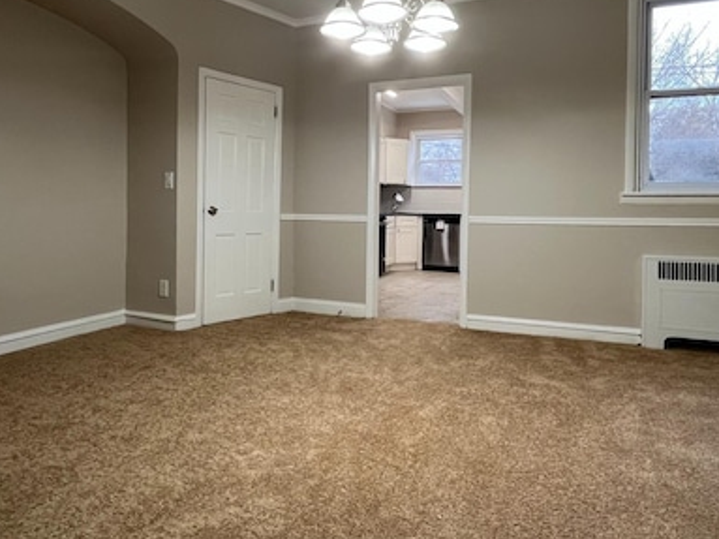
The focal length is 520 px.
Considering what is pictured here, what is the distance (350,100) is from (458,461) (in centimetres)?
342

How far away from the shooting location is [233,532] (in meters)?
1.67

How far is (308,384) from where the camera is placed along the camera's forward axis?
9.78 feet

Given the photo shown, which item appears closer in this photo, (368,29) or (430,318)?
(368,29)

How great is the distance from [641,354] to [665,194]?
1.12 meters

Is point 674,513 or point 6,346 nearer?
point 674,513

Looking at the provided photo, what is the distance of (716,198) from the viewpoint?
3.41m

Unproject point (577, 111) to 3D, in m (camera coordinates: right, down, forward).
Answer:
(1.64, -1.19, 3.72)

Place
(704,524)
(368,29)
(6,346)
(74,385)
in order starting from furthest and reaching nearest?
(6,346) → (74,385) → (368,29) → (704,524)

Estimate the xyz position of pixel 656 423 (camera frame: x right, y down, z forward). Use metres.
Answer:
(1.37, 0.69, 2.42)

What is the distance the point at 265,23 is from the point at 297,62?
465mm

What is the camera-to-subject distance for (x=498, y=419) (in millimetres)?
2481

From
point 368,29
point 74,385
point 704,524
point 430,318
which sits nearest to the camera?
point 704,524

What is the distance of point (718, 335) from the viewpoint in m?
3.46

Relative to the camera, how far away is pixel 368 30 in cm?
241

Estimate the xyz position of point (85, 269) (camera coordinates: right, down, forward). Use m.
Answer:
(-2.06, -0.03, 4.04)

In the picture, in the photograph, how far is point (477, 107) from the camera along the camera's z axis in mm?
4037

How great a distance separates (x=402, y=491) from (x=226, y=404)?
114cm

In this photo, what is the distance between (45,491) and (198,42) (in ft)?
10.7

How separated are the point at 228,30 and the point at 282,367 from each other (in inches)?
110

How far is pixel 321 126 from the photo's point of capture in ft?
15.6

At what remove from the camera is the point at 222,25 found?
412 centimetres

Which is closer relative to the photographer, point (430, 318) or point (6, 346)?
point (6, 346)
